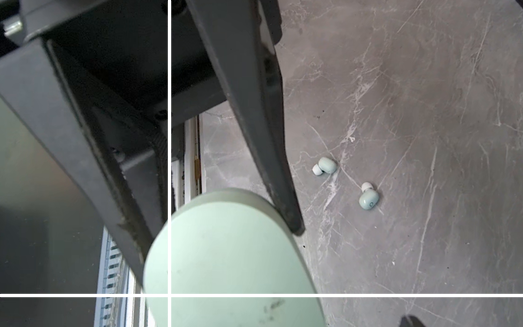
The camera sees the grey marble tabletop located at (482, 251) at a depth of 0.270 meters.
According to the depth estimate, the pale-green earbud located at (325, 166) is 0.351 meters from the camera.
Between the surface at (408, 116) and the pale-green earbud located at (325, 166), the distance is 0.110 meters.
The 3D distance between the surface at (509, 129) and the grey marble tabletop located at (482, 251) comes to 0.124 meters.
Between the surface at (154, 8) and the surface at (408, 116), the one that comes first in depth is the surface at (154, 8).
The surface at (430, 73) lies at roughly 0.355 meters from the camera.
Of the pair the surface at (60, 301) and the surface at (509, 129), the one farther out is the surface at (60, 301).
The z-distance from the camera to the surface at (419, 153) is 0.324 meters.
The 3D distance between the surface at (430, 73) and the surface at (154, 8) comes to 0.350 meters.
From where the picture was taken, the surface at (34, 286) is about 0.459 meters away.
